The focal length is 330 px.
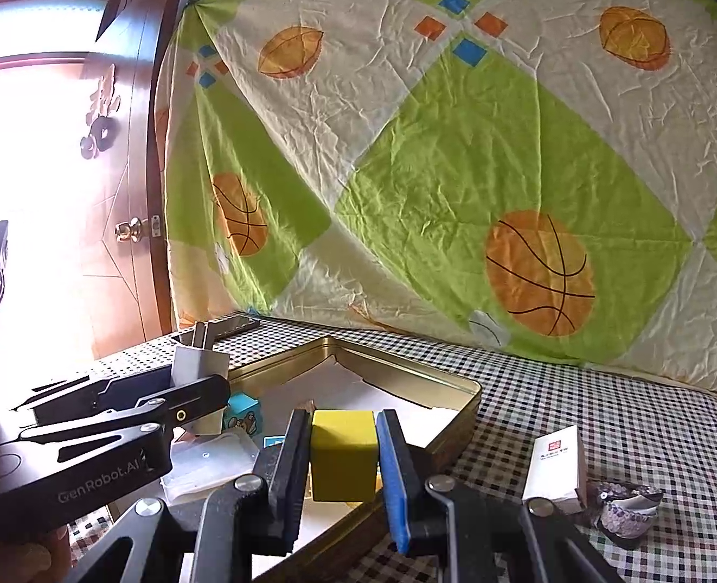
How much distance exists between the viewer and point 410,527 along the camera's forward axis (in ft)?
0.201

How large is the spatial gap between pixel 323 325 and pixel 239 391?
0.958 ft

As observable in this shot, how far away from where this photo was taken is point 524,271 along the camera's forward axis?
38.9 centimetres

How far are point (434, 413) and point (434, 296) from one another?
0.694ft

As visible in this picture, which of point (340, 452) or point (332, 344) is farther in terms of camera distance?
point (332, 344)

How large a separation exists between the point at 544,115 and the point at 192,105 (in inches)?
26.55

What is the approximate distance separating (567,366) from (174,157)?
0.841 metres

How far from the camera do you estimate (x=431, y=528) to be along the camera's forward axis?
0.061 metres

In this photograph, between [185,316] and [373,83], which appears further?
[185,316]

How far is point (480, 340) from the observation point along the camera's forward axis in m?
0.461

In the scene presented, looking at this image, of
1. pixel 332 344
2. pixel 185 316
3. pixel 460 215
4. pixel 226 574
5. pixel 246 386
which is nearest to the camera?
pixel 226 574

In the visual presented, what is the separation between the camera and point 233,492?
6.6 cm

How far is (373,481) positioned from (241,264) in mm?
558

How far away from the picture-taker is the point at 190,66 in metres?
0.571

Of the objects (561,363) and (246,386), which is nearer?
(246,386)

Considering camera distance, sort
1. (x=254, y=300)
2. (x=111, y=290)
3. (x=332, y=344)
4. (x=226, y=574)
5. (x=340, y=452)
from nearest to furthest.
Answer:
(x=226, y=574) → (x=340, y=452) → (x=332, y=344) → (x=254, y=300) → (x=111, y=290)

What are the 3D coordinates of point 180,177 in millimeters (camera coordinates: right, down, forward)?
(-383, -263, 629)

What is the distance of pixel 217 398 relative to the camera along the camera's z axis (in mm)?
152

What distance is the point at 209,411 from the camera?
145 millimetres

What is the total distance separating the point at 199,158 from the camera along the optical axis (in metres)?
0.619

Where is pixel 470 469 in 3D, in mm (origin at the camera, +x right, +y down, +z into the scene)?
(92, 139, 228)

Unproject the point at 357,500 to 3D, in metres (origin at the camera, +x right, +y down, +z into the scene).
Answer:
(0.000, 0.078, 0.108)

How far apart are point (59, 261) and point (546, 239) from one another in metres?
1.572
